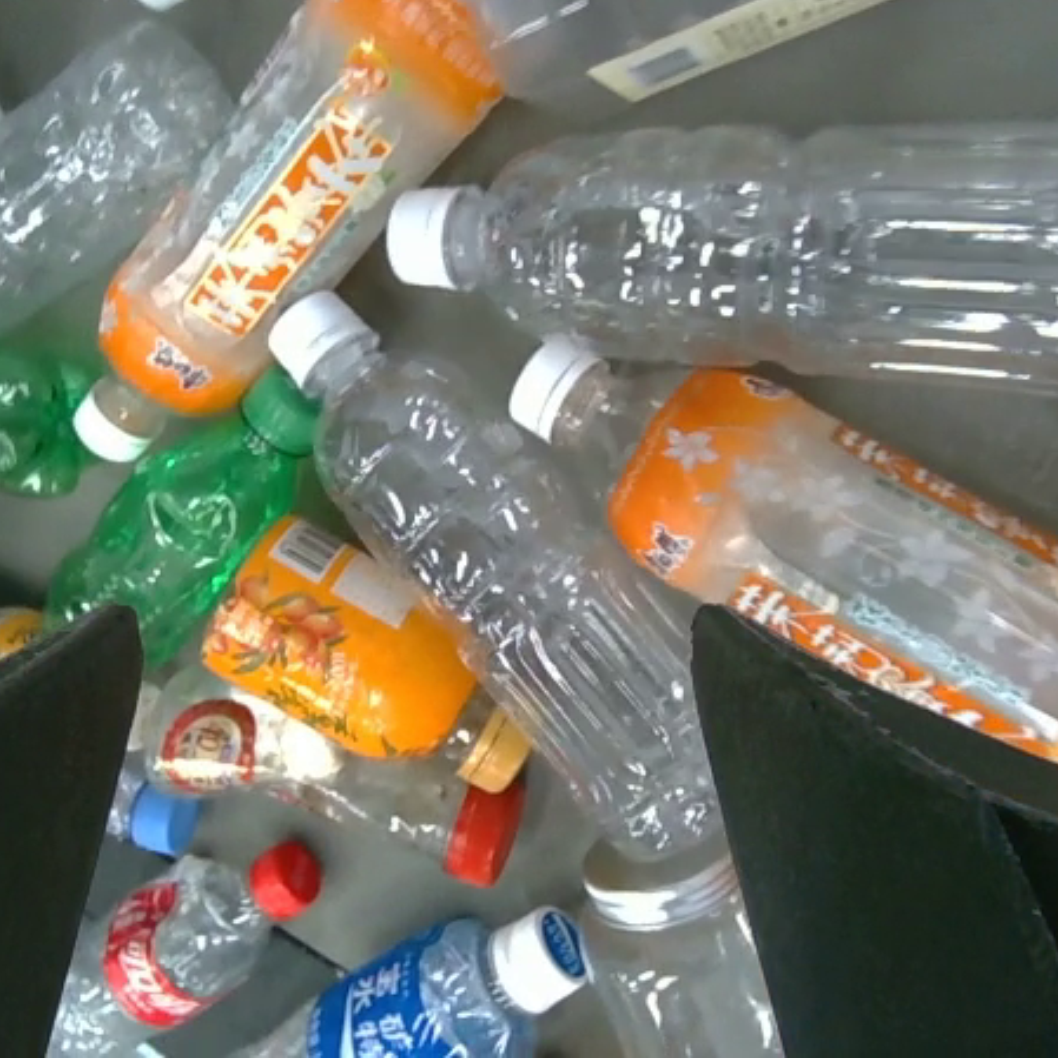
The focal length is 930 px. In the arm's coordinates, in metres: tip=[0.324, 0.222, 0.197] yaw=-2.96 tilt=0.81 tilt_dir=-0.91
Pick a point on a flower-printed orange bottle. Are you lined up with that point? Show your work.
Flower-printed orange bottle: at (378, 81)
Spot straight below the gripper: (616, 501)
Error right in the image ≈ -0.070 m
Error up in the image ≈ 0.117 m
Image right, in the arm's axes = (cos(yaw), sin(yaw)) = (cos(-2.96), sin(-2.96)) = (-0.984, -0.181)
Image up, in the arm's axes = (-sin(yaw), cos(yaw)) = (0.181, -0.984)
Move = error right × image right + error up × image up = -0.070 × (-0.984, -0.181) + 0.117 × (0.181, -0.984) = (0.090, -0.102) m
Goal = tip + move = (0.324, 0.222) + (0.090, -0.102) = (0.414, 0.120) m
Length of the move = √(0.090² + (-0.102)²) = 0.136 m
Lined up (within 0.02 m)? 0.136 ≥ 0.02, so no
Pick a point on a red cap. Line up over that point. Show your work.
Red cap: at (283, 875)
Spot straight below the gripper: (616, 501)
Error right in the image ≈ -0.148 m
Error up in the image ≈ -0.183 m
Image right, in the arm's axes = (cos(yaw), sin(yaw)) = (cos(-2.96), sin(-2.96)) = (-0.984, -0.181)
Image up, in the arm's axes = (-sin(yaw), cos(yaw)) = (0.181, -0.984)
Move = error right × image right + error up × image up = -0.148 × (-0.984, -0.181) + (-0.183) × (0.181, -0.984) = (0.113, 0.207) m
Goal = tip + move = (0.324, 0.222) + (0.113, 0.207) = (0.437, 0.429) m
Length of the move = √(0.113² + 0.207²) = 0.236 m
Lined up before moving (within 0.02 m)? 0.236 ≥ 0.02, so no
